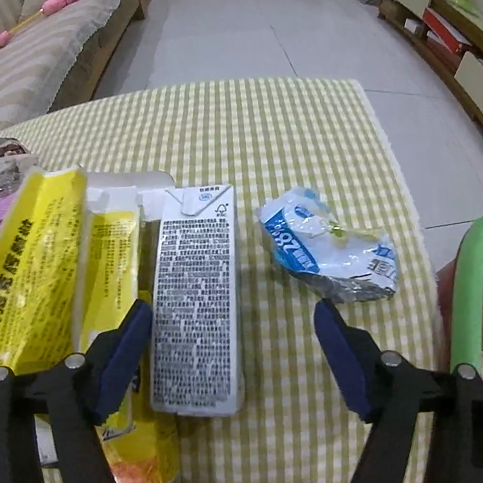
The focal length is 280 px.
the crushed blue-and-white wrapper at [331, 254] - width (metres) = 0.04
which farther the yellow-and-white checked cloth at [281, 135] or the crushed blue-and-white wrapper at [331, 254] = yellow-and-white checked cloth
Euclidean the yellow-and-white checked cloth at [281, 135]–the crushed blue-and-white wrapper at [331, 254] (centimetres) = 12
